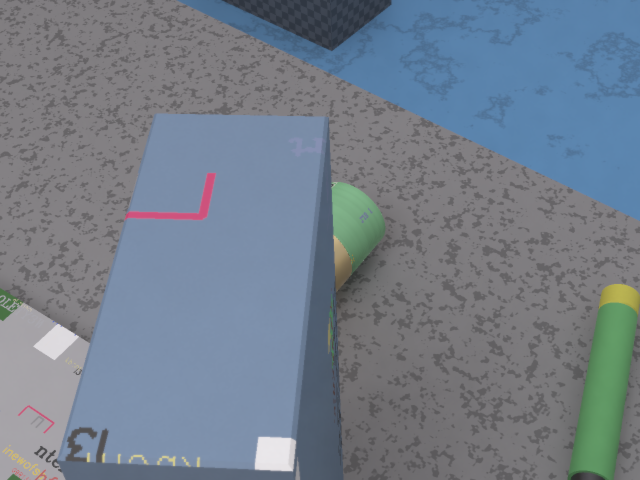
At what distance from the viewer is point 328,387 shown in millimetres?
243

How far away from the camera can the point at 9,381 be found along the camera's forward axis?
0.38 m

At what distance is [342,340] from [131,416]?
234 mm

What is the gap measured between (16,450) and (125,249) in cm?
19.1

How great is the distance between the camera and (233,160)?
0.686ft

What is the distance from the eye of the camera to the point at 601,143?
1.51 meters

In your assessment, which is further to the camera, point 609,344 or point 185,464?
point 609,344

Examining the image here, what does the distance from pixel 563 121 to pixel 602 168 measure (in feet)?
0.38

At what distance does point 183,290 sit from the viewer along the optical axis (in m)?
0.19

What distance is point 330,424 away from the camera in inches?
10.04

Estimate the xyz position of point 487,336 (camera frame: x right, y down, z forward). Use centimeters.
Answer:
(6.6, 3.8, 39.6)

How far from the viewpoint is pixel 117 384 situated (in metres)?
0.17

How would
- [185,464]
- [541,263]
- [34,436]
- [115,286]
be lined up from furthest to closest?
[541,263] > [34,436] > [115,286] > [185,464]

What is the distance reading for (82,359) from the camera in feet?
1.25

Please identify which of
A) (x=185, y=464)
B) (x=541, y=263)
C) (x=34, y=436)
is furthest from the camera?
(x=541, y=263)

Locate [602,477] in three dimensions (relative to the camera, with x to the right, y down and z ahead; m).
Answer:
(0.095, 0.080, 0.338)

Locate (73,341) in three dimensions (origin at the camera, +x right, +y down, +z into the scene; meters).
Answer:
(-0.095, 0.039, 0.387)

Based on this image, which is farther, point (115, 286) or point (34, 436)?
point (34, 436)

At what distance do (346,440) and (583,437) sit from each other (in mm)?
84

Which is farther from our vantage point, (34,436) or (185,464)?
(34,436)

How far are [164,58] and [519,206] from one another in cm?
20.6

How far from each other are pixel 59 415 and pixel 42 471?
0.02 metres

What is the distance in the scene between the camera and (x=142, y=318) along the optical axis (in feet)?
0.59
